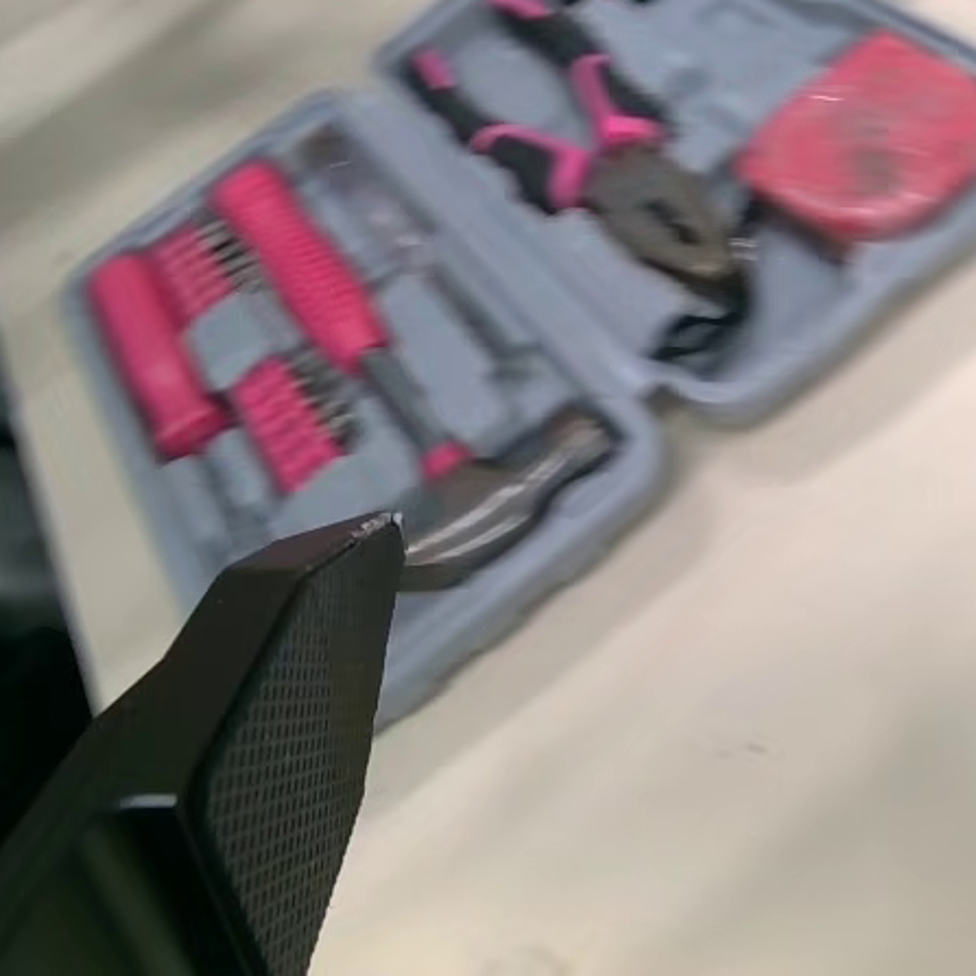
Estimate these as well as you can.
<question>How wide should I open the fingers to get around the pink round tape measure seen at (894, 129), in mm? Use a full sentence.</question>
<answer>The pink round tape measure seen at (894, 129) is approximately 57 mm in width.</answer>
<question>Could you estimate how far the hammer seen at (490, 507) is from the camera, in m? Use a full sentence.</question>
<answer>Seen from the camera, the hammer seen at (490, 507) lies at a depth of 0.207 m.</answer>
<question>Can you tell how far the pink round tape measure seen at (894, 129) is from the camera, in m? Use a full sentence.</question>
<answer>Along the camera's viewing axis, the pink round tape measure seen at (894, 129) is 0.218 m out.</answer>
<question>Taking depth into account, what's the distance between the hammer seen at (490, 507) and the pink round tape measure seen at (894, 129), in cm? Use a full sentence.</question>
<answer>The segment joining the hammer seen at (490, 507) and the pink round tape measure seen at (894, 129) has a length of 14.0 cm.</answer>
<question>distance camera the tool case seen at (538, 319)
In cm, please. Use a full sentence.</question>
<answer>The tool case seen at (538, 319) appears at a camera distance of 22.5 cm.</answer>
